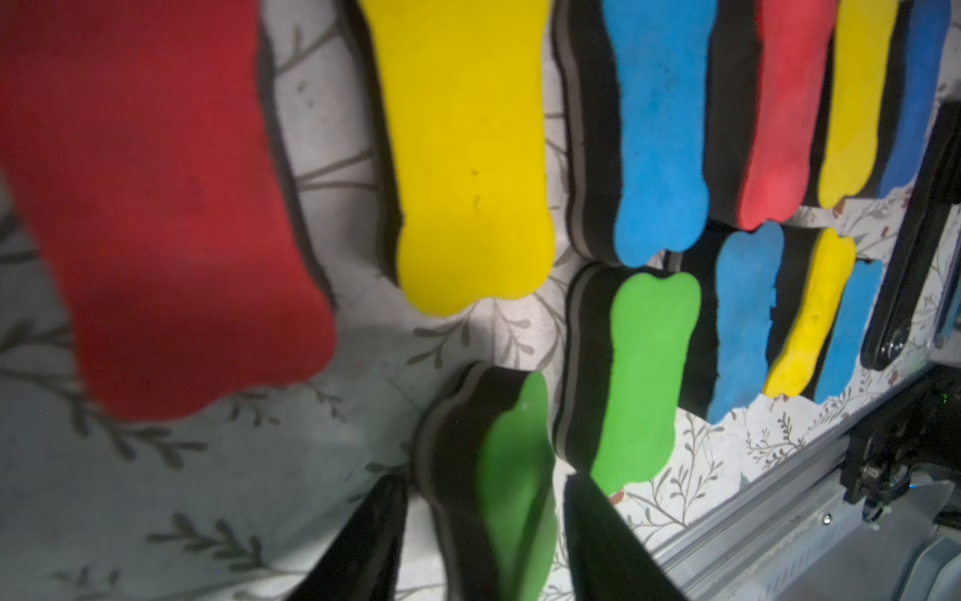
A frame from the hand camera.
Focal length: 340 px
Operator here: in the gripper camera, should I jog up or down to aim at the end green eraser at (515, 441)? up
